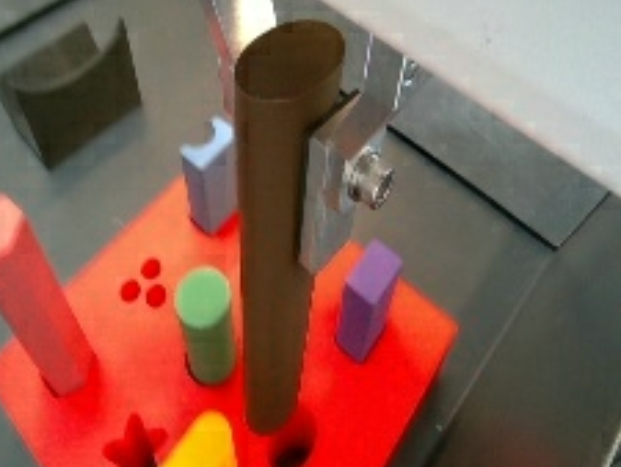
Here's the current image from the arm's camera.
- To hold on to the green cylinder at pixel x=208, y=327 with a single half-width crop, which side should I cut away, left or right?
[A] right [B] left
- A
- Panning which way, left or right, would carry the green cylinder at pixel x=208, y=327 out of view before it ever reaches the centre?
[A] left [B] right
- B
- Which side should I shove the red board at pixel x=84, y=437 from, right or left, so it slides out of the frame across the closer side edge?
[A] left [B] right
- B
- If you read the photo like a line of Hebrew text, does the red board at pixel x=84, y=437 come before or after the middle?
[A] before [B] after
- B
